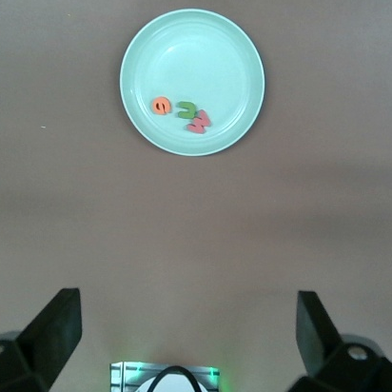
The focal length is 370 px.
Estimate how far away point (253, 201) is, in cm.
57.7
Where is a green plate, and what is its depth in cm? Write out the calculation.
Position in the image: (195, 46)
Edges: (192, 8), (192, 156)
Apparent size = 156 − 8 = 148 px
Physical size ≈ 20.0 cm
Depth = focal length × physical size ÷ apparent size = 370 × 20.0 ÷ 148 = 50.0 cm
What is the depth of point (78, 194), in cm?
57.1
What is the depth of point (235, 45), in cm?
50.4
